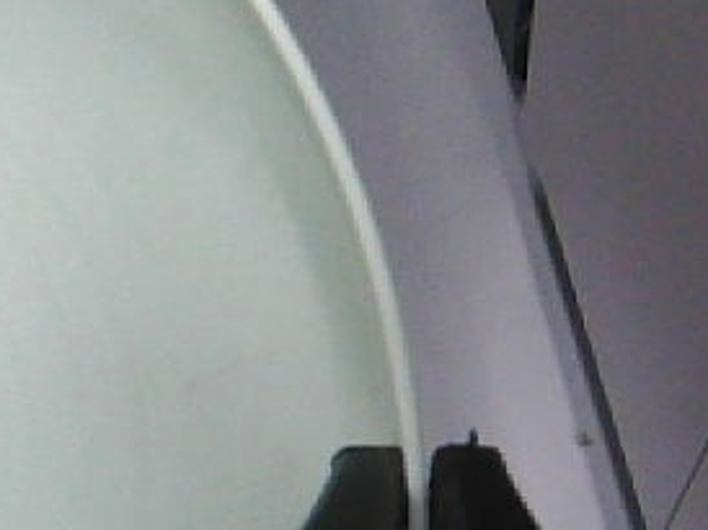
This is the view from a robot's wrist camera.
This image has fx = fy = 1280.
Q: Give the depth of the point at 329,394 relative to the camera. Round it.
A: 0.13 m
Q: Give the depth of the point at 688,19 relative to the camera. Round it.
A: 0.72 m
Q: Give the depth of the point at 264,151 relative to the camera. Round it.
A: 0.14 m
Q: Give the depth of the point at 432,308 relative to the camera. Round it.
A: 1.29 m
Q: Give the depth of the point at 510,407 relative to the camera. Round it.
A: 1.24 m
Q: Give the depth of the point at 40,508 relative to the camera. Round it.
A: 0.15 m
